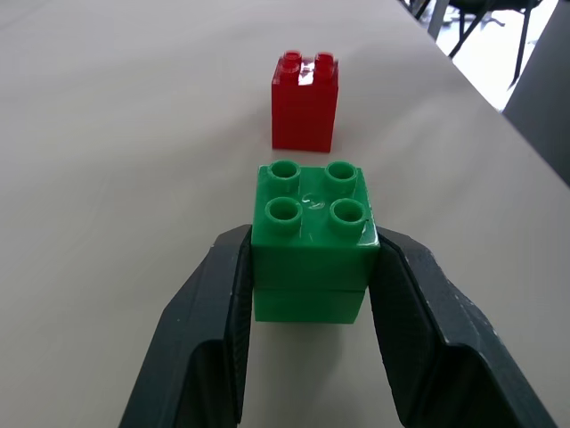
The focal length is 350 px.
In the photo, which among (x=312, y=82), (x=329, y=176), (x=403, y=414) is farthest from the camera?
(x=312, y=82)

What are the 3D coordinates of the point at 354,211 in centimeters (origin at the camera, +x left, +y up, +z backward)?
(-1.8, 0.1, -9.1)

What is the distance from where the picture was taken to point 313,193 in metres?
0.099

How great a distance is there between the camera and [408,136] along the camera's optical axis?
0.644ft

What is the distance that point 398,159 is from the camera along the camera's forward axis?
7.15 inches

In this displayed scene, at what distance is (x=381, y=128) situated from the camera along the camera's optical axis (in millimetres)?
203

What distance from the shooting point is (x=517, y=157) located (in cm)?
18.2

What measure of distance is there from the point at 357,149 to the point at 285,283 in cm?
11.3

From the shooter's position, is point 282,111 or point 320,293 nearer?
point 320,293

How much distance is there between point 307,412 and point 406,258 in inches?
1.89

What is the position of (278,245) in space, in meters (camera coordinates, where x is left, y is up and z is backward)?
(0.002, -0.007, -0.086)

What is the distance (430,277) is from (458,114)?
7.06 inches

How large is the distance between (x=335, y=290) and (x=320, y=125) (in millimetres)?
106

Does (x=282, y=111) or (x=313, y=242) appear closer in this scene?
(x=313, y=242)

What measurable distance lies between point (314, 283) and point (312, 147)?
10.9 cm

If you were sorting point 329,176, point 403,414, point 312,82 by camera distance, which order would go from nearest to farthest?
point 403,414, point 329,176, point 312,82

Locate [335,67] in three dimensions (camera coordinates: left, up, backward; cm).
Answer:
(-2.5, 7.4, -17.4)

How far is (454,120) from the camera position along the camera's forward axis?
20.8cm

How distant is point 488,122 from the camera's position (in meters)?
0.207

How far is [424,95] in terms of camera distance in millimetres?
230

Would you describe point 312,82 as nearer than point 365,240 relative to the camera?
No

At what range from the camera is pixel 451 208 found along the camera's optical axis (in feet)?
0.501

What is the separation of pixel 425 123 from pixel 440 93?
1.76 inches
